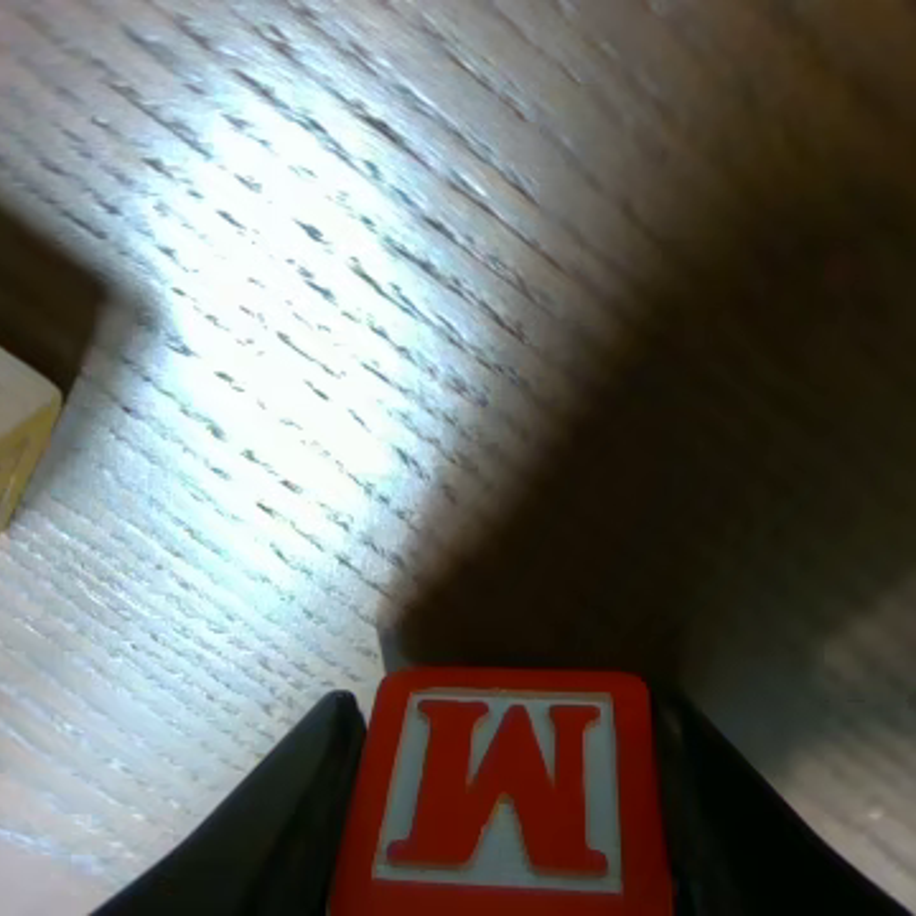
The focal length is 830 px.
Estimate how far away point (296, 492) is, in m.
0.09
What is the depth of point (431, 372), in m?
0.08
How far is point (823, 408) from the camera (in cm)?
7.3
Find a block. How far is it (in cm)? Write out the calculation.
Location: (507, 805)
Edge pixels: (354, 792), (657, 792)
Apparent size = 657 - 354 = 303 px
Real size ≈ 2.8 cm
Distance = focal length × real size / apparent size = 830 × 2.8 / 303 = 7.7 cm
